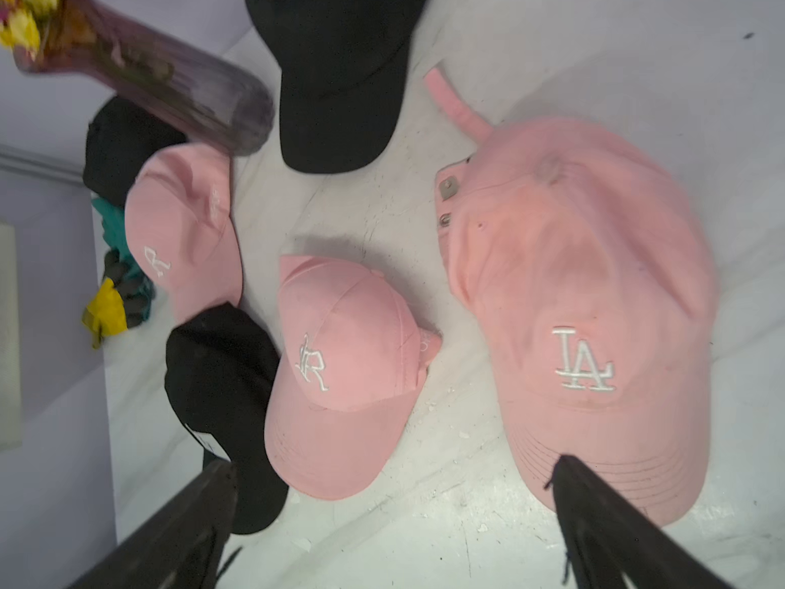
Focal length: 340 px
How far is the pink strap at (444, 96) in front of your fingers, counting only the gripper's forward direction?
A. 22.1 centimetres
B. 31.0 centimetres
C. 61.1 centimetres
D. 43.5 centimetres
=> B. 31.0 centimetres
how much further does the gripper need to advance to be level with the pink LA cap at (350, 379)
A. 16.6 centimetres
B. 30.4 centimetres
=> A. 16.6 centimetres
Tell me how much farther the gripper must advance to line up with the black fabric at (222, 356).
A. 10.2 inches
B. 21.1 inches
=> A. 10.2 inches
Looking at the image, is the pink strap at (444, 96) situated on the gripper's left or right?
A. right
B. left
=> A. right
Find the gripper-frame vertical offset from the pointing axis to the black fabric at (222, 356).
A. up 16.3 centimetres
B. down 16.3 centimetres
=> B. down 16.3 centimetres
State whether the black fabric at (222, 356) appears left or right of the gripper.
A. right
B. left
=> B. left
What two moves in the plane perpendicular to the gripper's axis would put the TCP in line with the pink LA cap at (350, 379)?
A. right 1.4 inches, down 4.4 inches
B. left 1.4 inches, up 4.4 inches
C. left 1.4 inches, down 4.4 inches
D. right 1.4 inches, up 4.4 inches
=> C. left 1.4 inches, down 4.4 inches
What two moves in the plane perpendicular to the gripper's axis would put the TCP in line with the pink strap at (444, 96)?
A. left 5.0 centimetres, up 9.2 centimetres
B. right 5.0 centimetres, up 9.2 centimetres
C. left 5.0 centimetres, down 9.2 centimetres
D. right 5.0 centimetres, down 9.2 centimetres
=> B. right 5.0 centimetres, up 9.2 centimetres
